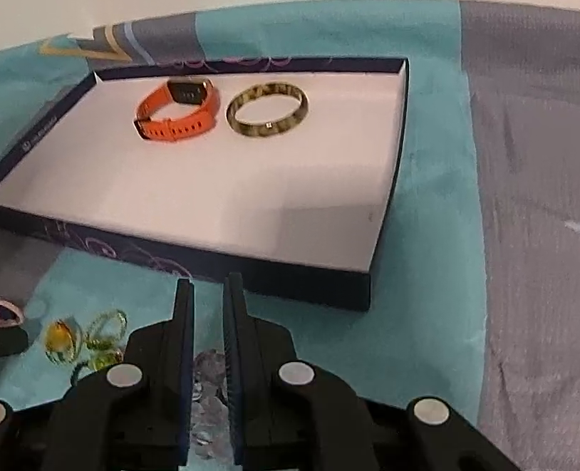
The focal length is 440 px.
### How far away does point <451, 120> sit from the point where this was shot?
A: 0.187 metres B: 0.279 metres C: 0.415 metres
B

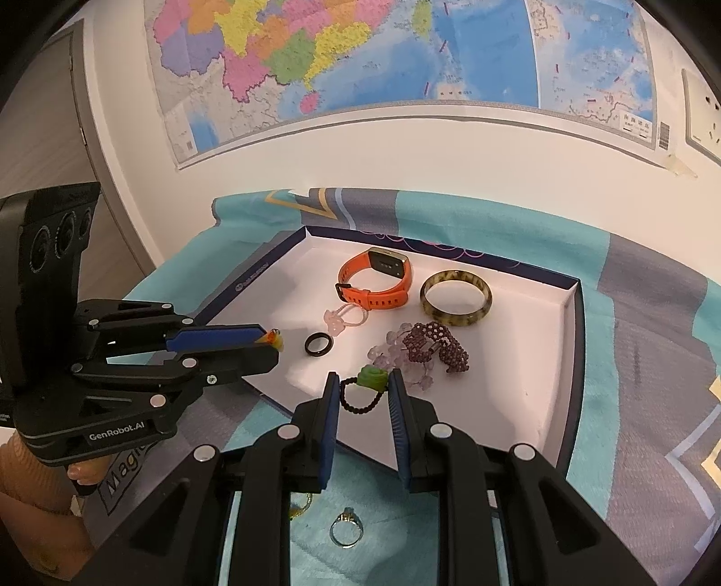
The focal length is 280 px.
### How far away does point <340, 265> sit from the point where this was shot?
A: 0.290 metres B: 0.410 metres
A

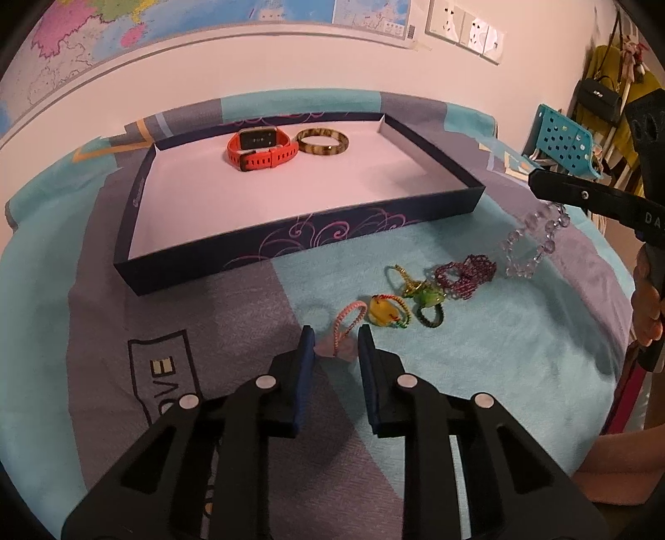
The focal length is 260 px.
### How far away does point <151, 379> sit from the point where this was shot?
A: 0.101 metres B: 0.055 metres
A

